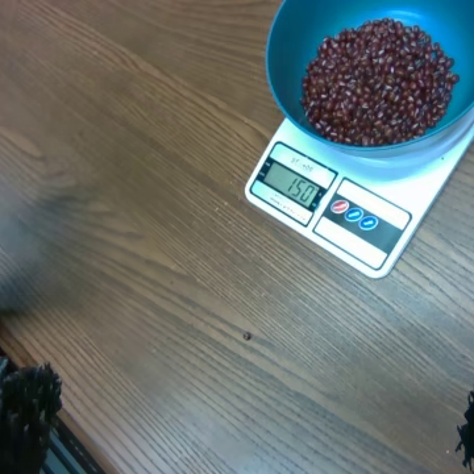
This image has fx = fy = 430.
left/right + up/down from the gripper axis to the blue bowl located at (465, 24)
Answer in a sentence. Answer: Slide 14.9 cm to the right and 8.3 cm up.
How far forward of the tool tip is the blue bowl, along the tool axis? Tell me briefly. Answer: Approximately 28.9 cm.
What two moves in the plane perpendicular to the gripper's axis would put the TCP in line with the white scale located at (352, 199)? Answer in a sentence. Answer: Aligning the claw with the white scale located at (352, 199) in gripper coordinates takes 7.1 cm to the right and 5.4 cm down.
